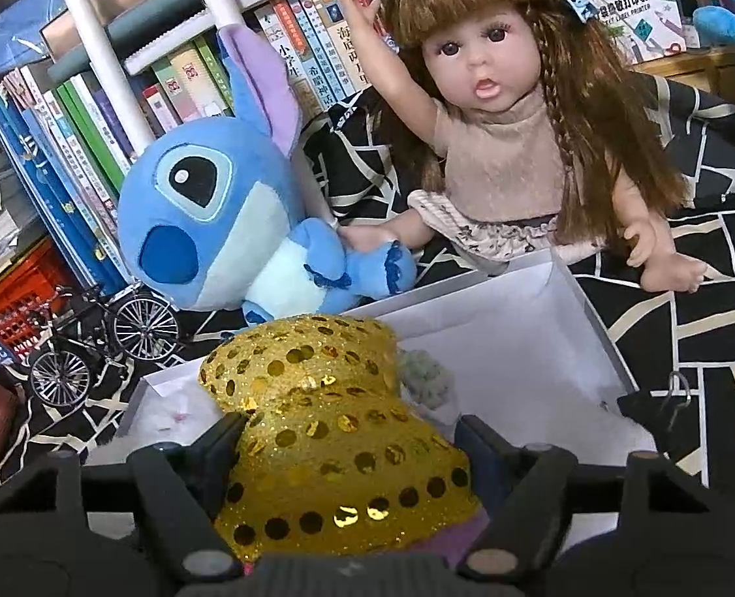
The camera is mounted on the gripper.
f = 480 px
[INFO] sensor-to-surface at <226, 137> distance: 27.9 centimeters.
[INFO] sensor-to-surface at <484, 169> distance: 28.7 centimeters.
[INFO] sensor-to-surface at <128, 487> distance: 7.8 centimeters.
